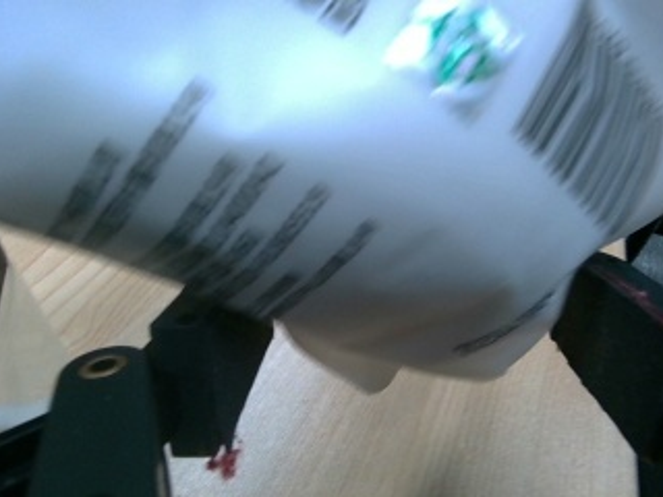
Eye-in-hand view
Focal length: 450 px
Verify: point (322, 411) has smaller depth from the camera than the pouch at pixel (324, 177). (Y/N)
N
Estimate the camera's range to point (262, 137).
Point (262, 137) is at a depth of 50 mm.
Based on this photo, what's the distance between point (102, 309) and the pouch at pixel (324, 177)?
Point (102, 309) and the pouch at pixel (324, 177) are 161 mm apart.
